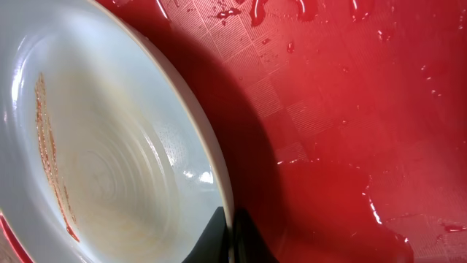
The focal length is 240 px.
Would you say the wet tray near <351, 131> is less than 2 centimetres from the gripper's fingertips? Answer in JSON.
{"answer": false}
